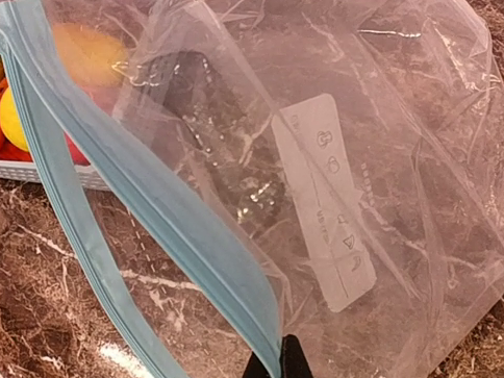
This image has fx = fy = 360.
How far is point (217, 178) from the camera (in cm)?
31.3
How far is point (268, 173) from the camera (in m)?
0.31
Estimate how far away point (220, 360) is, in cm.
25.8
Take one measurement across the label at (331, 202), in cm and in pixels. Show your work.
True span ≈ 5.6 cm
Endpoints: (297, 212), (361, 194)
Span in the image = √((361 − 297)² + (212 − 194)²) = 66 px
